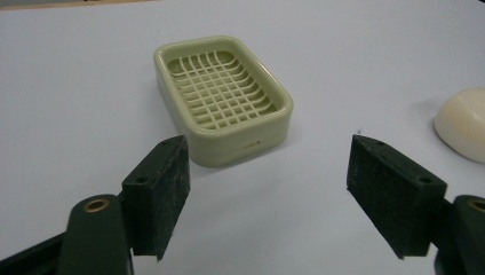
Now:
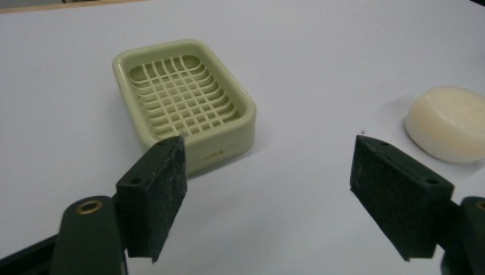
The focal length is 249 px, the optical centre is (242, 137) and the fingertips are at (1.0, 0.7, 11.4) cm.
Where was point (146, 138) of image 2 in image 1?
[191, 125]
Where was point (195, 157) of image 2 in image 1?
[233, 146]
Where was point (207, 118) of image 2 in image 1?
[244, 110]
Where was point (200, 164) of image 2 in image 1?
[238, 153]
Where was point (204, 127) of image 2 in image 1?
[241, 118]
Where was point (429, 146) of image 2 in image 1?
[460, 145]
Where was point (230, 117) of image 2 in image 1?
[266, 110]
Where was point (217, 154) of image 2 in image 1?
[255, 144]
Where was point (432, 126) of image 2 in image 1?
[464, 126]
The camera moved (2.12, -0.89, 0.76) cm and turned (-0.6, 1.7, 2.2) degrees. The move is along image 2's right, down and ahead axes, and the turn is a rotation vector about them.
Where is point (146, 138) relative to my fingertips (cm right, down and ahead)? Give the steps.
Same point in image 1: (191, 125)
Lens distortion: small
Without the rotation = (191, 125) rotated by (0.6, -1.7, -2.2) degrees = (183, 124)
Shift in x = 183 − 146 = 37 px
Pixels from centre = 183 − 242 = -59 px
Depth = (focal length × move right − pixels from centre × move ahead) ÷ shift = (249 × 2.12 − (-59) × 0.76) ÷ 37 = (527.88 − (-44.84)) ÷ 37 = 572.72 ÷ 37 = 15.5 cm
Right of the camera = (x − centre x) × depth ÷ focal length = (146 − 242) × 15.5 ÷ 249 = -6.0 cm
Down from the camera = (y − centre y) × depth ÷ focal length = (138 − 137) × 15.5 ÷ 249 = 0.1 cm
Offset = (right, down, depth) − fingertips = (-6.0, 0.1, 15.5) − (1.0, 0.7, 11.4) = (-7.0, -0.6, 4.1) cm
Is that point where the fingertips would close? no
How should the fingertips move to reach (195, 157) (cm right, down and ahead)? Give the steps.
Same point in image 1: (233, 146)
Lens distortion: small
Without the rotation = (233, 146) rotated by (0.6, -1.7, -2.2) degrees = (226, 144)
Shift in x = 226 − 195 = 31 px
Pixels from centre = 226 − 242 = -16 px
Depth = (focal length × move right − pixels from centre × move ahead) ÷ shift = (249 × 2.12 − (-16) × 0.76) ÷ 31 = (527.88 − (-12.16)) ÷ 31 = 540.04 ÷ 31 = 17.4 cm
Right of the camera = (x − centre x) × depth ÷ focal length = (195 − 242) × 17.4 ÷ 249 = -3.3 cm
Down from the camera = (y − centre y) × depth ÷ focal length = (157 − 137) × 17.4 ÷ 249 = 1.4 cm
Offset = (right, down, depth) − fingertips = (-3.3, 1.4, 17.4) − (1.0, 0.7, 11.4) = (-4.3, 0.7, 6.0) cm
Is that point where the fingertips would close? no
